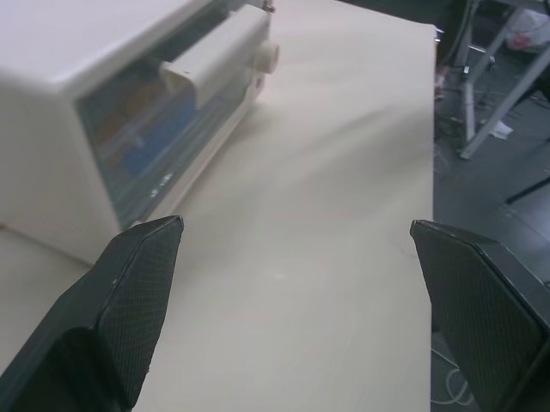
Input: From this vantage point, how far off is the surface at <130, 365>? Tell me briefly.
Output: Looking through the camera, the surface at <130, 365> is about 0.065 meters away.
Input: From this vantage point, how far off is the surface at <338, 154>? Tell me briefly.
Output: Looking through the camera, the surface at <338, 154> is about 0.420 meters away.
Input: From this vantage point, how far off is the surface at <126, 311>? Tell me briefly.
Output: Looking through the camera, the surface at <126, 311> is about 0.064 meters away.
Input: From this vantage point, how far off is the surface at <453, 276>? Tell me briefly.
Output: Looking through the camera, the surface at <453, 276> is about 0.079 meters away.
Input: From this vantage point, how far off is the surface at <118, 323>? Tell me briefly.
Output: Looking through the camera, the surface at <118, 323> is about 0.061 meters away.
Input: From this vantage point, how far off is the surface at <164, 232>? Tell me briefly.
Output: Looking through the camera, the surface at <164, 232> is about 0.086 meters away.
